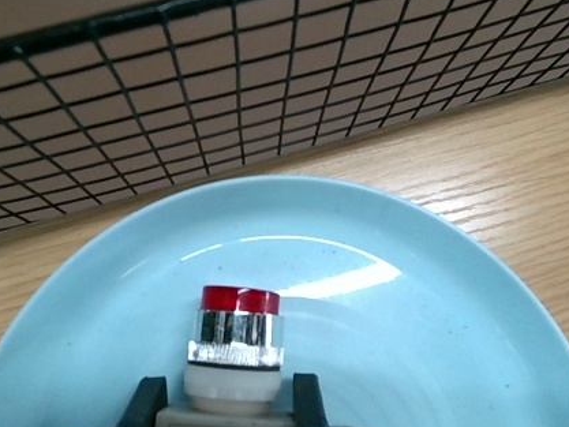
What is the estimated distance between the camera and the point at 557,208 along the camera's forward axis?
0.626ft

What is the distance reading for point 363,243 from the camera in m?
0.171

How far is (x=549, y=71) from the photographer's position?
0.201 metres

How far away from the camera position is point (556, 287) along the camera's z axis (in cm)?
18.4

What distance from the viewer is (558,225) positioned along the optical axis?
0.189 meters

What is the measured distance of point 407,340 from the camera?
16.7 centimetres

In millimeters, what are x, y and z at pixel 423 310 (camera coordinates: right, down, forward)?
(44, 30, 169)

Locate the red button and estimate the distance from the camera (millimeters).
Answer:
(238, 344), 141 millimeters

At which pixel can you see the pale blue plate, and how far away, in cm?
(463, 339), 16.8 cm

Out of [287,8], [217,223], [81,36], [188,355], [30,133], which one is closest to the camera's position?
[81,36]

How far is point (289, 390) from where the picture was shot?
160 millimetres

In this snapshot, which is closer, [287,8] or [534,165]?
[534,165]

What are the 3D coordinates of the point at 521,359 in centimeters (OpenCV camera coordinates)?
(7.3, 4.5, 16.5)

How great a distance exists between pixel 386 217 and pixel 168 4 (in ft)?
0.321

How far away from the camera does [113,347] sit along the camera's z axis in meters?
0.156

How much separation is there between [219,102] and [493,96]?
0.431ft

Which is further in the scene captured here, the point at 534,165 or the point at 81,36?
the point at 534,165

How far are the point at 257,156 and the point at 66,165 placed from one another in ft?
0.235

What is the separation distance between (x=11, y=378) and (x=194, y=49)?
26.7 centimetres
